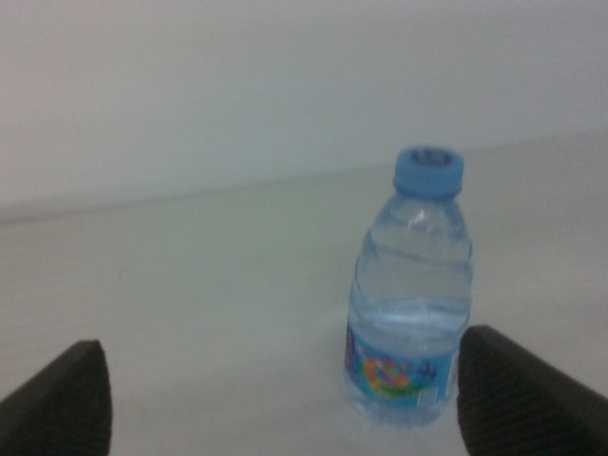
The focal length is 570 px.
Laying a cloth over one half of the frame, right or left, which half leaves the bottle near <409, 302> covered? right
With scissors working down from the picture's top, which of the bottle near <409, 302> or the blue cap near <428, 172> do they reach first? the blue cap
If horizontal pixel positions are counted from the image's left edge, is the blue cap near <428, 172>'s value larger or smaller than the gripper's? larger
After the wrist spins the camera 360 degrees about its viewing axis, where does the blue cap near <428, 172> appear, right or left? right
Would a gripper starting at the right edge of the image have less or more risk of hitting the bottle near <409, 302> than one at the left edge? more
